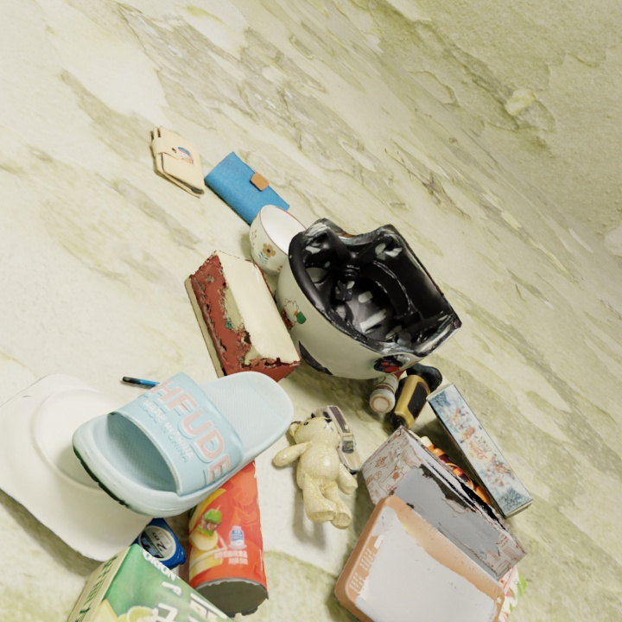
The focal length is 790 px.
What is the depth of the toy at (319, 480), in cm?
87.9
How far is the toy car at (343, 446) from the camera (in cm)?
96.9
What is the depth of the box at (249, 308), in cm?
96.4
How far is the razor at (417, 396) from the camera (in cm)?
113.2
